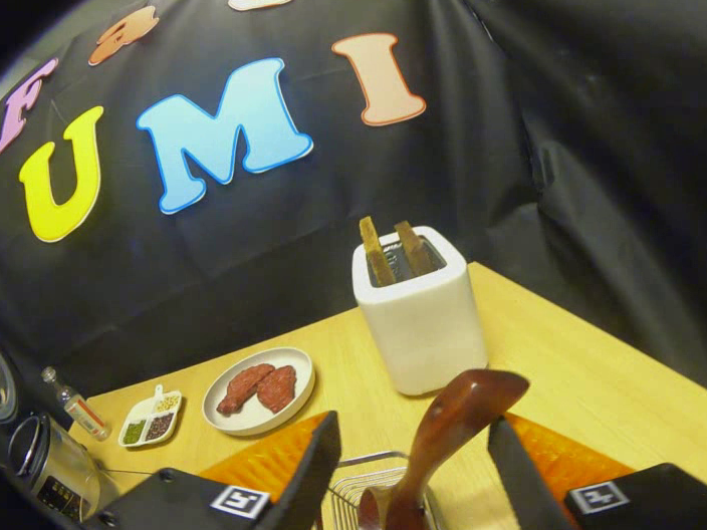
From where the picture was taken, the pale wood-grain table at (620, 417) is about 19 cm away.
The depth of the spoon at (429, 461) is 12 cm.
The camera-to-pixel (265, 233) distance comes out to 69 cm.
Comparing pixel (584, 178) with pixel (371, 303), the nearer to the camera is pixel (371, 303).
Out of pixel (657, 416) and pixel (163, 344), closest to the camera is pixel (657, 416).
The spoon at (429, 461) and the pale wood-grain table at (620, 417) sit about 24 cm from each other.
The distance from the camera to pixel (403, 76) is 67 cm.
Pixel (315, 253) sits 72 cm from the camera.
